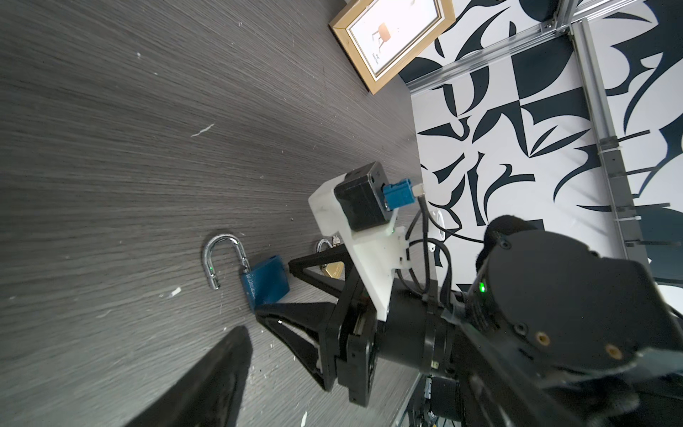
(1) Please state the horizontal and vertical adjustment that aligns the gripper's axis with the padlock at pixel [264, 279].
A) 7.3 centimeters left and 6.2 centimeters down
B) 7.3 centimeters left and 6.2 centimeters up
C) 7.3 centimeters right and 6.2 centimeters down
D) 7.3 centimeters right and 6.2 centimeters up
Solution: A
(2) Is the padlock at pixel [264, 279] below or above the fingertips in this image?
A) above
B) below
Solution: A
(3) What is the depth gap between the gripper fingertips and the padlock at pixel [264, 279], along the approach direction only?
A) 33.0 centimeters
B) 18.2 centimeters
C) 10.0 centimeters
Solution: C
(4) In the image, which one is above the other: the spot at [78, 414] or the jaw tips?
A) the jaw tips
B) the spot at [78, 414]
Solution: A
